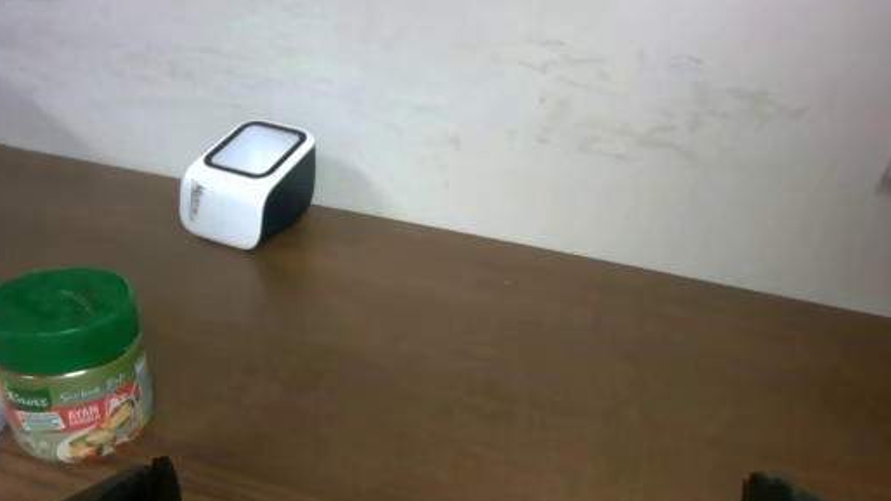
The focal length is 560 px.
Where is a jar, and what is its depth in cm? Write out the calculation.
Position in the image: (58, 314)
Endpoints: (48, 270), (85, 459)
Span in the image = √((85 − 48)² + (459 − 270)²) = 193 px
Actual span ≈ 10.0 cm
Distance = focal length × actual span ÷ span in the image = 560 × 10.0 ÷ 193 = 29.0 cm
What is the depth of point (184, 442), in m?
0.317
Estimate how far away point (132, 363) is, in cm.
29.1
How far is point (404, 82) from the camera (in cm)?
57.2
